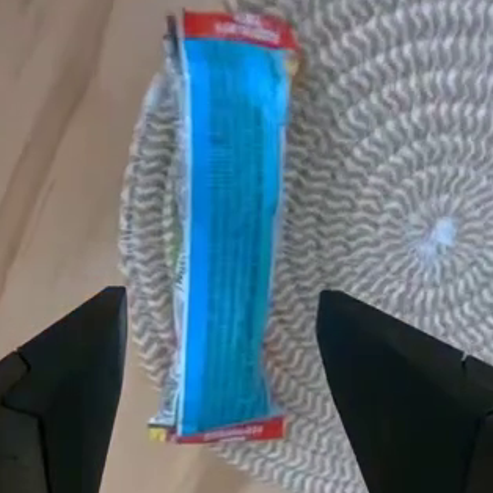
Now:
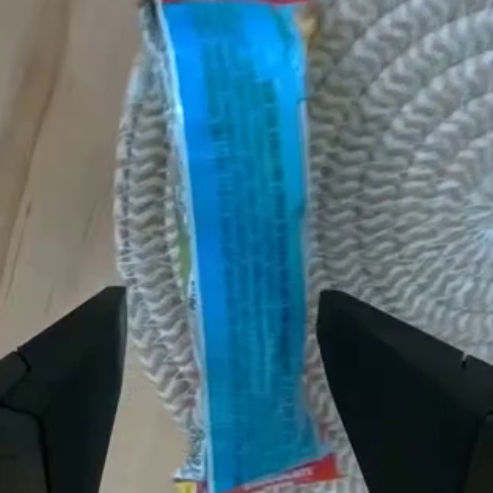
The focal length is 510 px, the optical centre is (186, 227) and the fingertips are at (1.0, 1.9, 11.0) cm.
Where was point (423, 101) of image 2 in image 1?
[378, 136]
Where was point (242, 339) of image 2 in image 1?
[219, 307]
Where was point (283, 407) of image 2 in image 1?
[244, 368]
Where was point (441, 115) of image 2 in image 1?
[391, 149]
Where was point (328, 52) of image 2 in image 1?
[307, 90]
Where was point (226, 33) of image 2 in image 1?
[230, 66]
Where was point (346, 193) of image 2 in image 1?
[310, 203]
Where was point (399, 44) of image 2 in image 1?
[363, 90]
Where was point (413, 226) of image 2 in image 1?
[362, 236]
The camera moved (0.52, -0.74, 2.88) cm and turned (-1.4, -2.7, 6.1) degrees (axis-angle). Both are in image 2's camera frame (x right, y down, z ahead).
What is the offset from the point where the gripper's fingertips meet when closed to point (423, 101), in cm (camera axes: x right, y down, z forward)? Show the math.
Match in image 1: (378, 136)
Lens distortion: small
Corrected for the turn = (378, 136) rotated by (1.4, 2.7, -6.1) degrees = (395, 100)
Shift in x = 395 - 423 = -28 px
Pixels from centre = 395 - 186 = 209 px
Depth = (focal length · move right - pixels from centre · move ahead) / shift = (510 · 0.52 - 209 · 2.88) / (-28) = (265.2 - 601.92) / (-28) = -336.72 / (-28) = 12.0 cm
Right of the camera = (x - centre x) · depth / focal length = (423 - 186) · 12.0 / 510 = 5.6 cm
Down from the camera = (y - centre y) · depth / focal length = (101 - 227) · 12.0 / 510 = -3.0 cm
From the fingertips = (right, down, depth) - fingertips = (5.6, -3.0, 12.0) - (1.0, 1.9, 11.0) = (4.6, -4.9, 1.0) cm
Between the fingers? no
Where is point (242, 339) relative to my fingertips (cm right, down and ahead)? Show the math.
Match in image 1: (219, 307)
Lens distortion: small
Corrected for the turn = (219, 307) rotated by (1.4, 2.7, -6.1) degrees = (251, 289)
Shift in y = 289 - 339 = -50 px
Pixels from centre = 289 - 227 = 62 px
Depth = (focal length · move down - pixels from centre · move ahead) / shift = (510 · (-0.74) - 62 · 2.88) / (-50) = (-377.4 - 178.56) / (-50) = -555.96 / (-50) = 11.1 cm
Right of the camera = (x - centre x) · depth / focal length = (242 - 186) · 11.1 / 510 = 1.2 cm
Down from the camera = (y - centre y) · depth / focal length = (339 - 227) · 11.1 / 510 = 2.4 cm
From the fingertips = (right, down, depth) - fingertips = (1.2, 2.4, 11.1) - (1.0, 1.9, 11.0) = (0.2, 0.5, 0.1) cm
Between the fingers? yes
